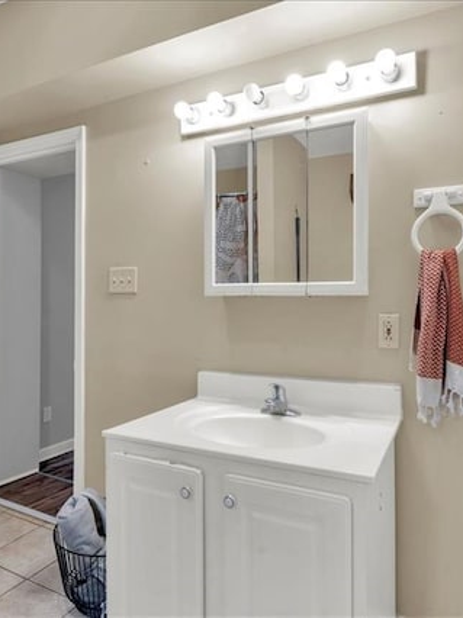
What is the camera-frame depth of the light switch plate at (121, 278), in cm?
204.5
